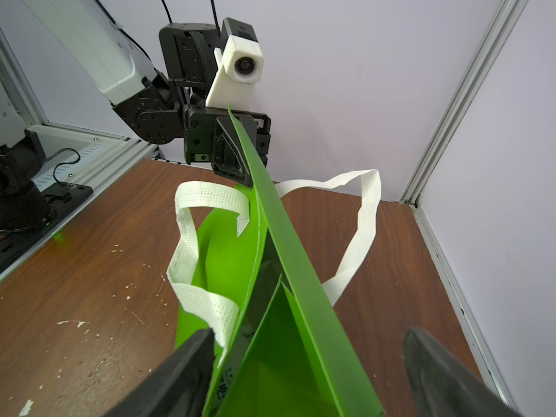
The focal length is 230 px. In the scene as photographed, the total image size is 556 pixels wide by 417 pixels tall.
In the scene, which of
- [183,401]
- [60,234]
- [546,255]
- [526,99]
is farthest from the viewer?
[60,234]

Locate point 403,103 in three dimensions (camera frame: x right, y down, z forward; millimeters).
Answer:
(299, -232, 531)

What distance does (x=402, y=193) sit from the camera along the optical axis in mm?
659

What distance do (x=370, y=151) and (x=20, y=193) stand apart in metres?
0.701

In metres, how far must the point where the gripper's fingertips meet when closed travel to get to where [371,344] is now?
0.328

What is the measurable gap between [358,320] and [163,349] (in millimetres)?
292

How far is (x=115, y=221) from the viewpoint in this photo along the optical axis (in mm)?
488

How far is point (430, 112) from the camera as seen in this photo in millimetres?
533

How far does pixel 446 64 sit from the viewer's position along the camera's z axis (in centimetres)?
47.7

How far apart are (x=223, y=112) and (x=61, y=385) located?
350 millimetres

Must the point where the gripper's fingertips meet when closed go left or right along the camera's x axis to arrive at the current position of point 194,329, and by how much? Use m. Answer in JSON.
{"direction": "left", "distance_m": 0.061}

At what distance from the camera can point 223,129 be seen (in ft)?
0.839

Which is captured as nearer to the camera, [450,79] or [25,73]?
[450,79]

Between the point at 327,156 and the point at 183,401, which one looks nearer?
the point at 183,401

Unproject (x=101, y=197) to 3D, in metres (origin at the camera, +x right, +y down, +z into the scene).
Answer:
(-0.374, -0.022, 0.535)

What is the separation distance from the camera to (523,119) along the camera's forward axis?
1.134 ft

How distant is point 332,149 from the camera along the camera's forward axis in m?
0.618

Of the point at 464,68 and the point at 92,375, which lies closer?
the point at 92,375

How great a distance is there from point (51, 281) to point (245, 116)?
0.382 metres

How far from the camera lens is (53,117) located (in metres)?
0.709

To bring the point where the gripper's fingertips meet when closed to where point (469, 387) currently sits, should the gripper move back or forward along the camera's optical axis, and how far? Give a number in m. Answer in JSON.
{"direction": "back", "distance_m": 0.039}

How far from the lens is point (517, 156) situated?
346mm

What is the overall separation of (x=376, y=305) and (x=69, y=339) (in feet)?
1.496

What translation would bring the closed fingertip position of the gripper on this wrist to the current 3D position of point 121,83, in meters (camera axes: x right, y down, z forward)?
(-0.185, -0.183, 0.188)

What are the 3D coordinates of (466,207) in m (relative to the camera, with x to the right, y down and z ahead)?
(0.380, -0.002, 0.439)

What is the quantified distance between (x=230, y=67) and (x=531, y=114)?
0.454 metres

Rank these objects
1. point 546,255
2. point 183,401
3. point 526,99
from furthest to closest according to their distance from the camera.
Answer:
point 526,99
point 546,255
point 183,401
